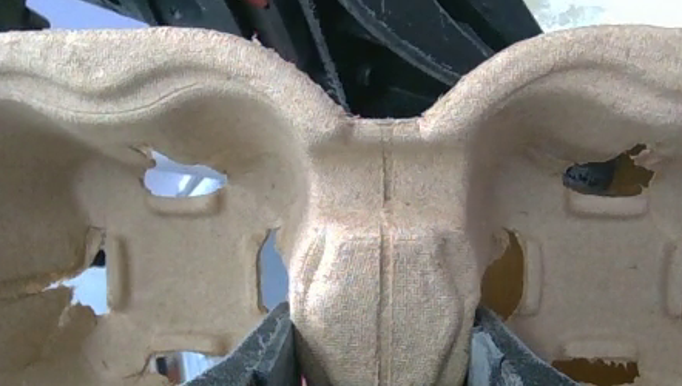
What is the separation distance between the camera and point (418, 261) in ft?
0.40

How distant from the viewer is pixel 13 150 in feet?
0.49

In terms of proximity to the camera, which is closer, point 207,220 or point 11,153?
point 11,153

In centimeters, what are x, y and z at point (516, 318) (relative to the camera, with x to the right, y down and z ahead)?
(4.4, 3.2, 16.5)

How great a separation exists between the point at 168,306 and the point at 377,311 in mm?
73

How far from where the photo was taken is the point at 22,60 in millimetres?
131

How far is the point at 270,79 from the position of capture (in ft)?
0.41

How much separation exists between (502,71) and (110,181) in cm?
10.2

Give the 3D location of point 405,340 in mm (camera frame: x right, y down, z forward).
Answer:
(12, 28, 123)

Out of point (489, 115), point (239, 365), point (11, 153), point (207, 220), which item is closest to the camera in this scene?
point (239, 365)

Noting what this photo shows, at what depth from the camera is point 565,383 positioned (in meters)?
0.09

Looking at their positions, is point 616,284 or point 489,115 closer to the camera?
point 489,115

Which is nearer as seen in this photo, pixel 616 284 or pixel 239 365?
pixel 239 365

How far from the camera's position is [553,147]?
0.14 m

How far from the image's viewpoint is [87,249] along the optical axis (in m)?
0.18

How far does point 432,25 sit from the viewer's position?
6.68 inches

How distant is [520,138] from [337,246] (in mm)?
47

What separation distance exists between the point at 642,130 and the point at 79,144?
0.396ft

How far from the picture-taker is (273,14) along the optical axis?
16.3 cm

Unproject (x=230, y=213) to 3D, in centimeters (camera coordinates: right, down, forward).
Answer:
(-2.7, 0.5, 16.9)

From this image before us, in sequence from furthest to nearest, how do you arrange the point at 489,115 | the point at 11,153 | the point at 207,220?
the point at 207,220, the point at 11,153, the point at 489,115

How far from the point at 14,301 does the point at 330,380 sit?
0.267ft

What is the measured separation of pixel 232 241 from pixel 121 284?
0.108 ft
